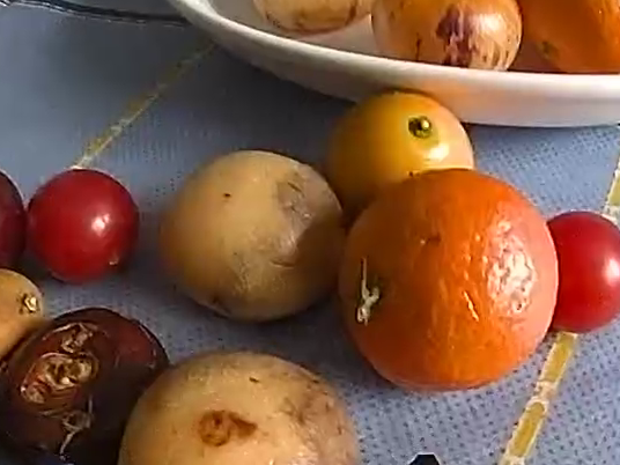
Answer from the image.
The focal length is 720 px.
Query: Which is nearer in depth, the red tomato at (81, 220) or the orange at (448, 278)?
Result: the orange
Query: To pick up the orange at (448, 278), how wide is it across?
Result: 4.3 cm
Query: How wide should I open the fingers to get around the red tomato at (81, 220)?
Result: 2.9 cm
Query: How far would I have to move to get from the orange at (448, 278) to the red tomato at (81, 220) in a straight line?
Result: 9.5 cm
